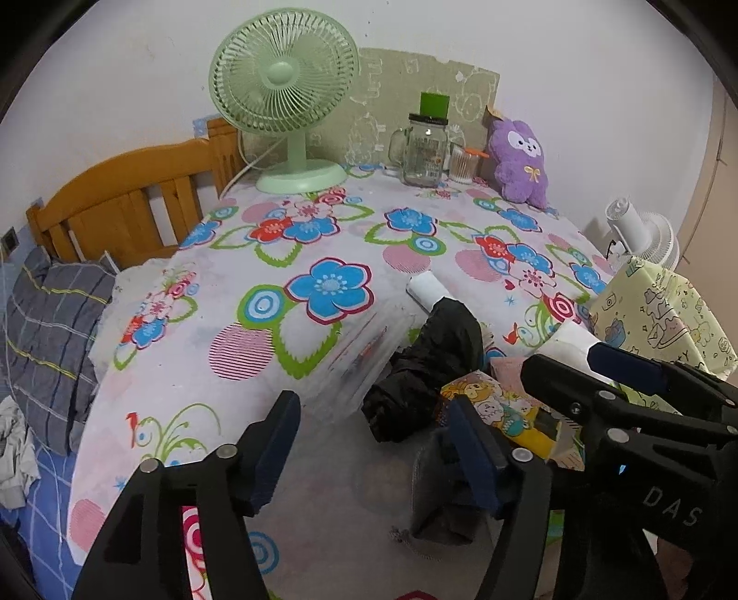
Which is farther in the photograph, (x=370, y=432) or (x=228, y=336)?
(x=228, y=336)

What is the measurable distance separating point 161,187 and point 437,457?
0.77 metres

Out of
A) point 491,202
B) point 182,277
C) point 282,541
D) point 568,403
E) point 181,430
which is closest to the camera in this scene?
point 568,403

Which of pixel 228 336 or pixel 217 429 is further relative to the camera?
pixel 228 336

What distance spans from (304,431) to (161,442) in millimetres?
109

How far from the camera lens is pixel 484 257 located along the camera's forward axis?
0.33 meters

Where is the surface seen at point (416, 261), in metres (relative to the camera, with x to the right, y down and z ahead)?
(0.049, -0.067, 0.305)

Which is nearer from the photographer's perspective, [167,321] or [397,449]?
[397,449]

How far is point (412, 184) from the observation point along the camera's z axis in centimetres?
48.0

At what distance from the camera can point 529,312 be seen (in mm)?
263

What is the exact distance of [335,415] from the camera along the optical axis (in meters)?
0.18

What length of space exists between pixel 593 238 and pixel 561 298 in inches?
29.23

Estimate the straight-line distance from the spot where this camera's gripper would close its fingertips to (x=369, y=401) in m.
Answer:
0.04

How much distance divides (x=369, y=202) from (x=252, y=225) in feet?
0.59

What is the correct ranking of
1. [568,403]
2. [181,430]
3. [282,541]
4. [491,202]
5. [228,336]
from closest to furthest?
[568,403]
[282,541]
[181,430]
[228,336]
[491,202]

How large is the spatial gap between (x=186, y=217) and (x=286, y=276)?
1.729 ft

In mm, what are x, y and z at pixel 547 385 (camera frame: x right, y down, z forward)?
(72, 26, 98)

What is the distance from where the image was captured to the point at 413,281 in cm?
25.7

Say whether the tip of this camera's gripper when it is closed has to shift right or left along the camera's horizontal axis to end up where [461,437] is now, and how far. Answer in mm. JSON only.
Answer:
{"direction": "right", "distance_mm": 34}

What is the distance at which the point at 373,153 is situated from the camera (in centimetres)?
55.2

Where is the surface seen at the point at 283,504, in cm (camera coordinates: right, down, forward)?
(-5.2, 10.6, 13.5)

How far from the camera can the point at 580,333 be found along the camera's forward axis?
214mm

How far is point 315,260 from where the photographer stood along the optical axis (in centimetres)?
29.6

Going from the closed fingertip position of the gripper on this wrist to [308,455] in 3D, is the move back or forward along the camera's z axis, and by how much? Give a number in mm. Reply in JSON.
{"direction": "forward", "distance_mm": 29}

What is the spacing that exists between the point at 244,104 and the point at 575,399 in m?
0.46

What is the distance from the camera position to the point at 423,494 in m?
0.12

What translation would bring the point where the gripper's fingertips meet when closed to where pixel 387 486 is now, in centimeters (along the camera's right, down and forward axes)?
(0.9, 6.3, 1.8)
